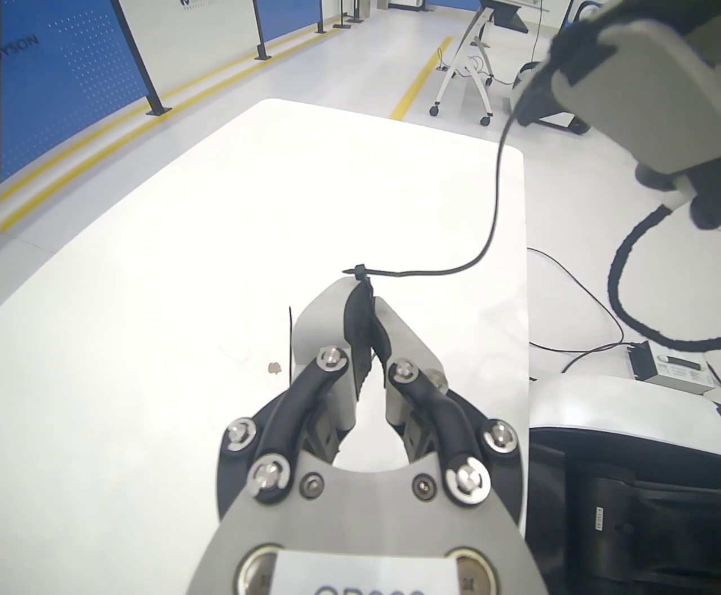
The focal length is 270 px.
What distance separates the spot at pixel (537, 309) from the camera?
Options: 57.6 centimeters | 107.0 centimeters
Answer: 107.0 centimeters
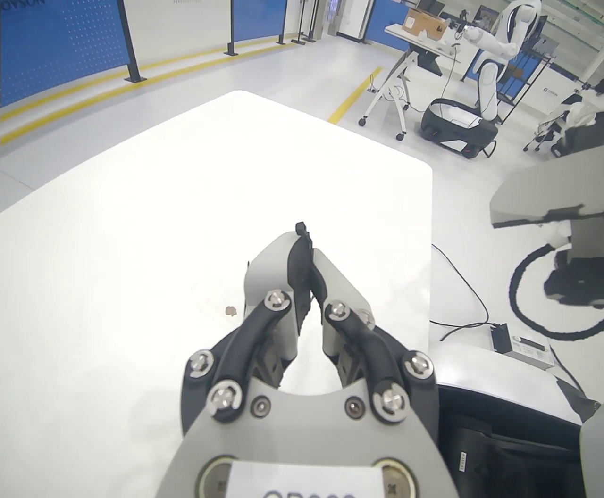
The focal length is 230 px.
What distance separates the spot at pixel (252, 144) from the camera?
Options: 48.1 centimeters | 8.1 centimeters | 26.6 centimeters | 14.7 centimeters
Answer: 48.1 centimeters
